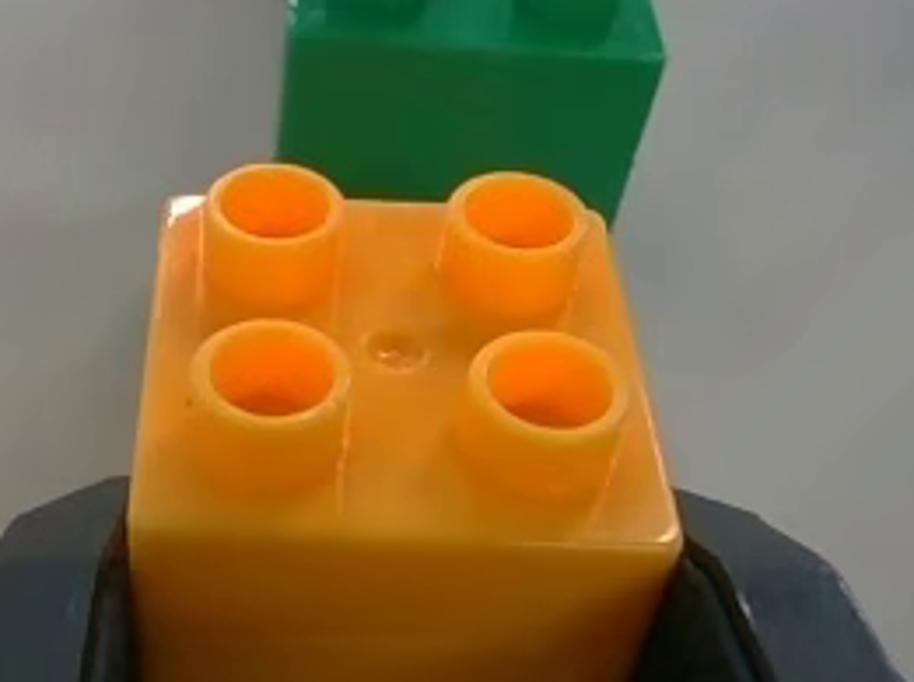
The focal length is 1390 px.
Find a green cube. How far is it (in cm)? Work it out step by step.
Pixel: (467, 1)
Opposite edges: (287, 3), (661, 34)
Size in pixels = sqrt((661 - 287)**2 + (34 - 3)**2) = 375 px
Actual size ~ 3.2 cm
Depth = focal length * actual size / size in pixels = 1390 * 3.2 / 375 = 11.9 cm
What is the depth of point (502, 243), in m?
0.10
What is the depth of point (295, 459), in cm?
7.9
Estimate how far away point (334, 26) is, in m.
0.12
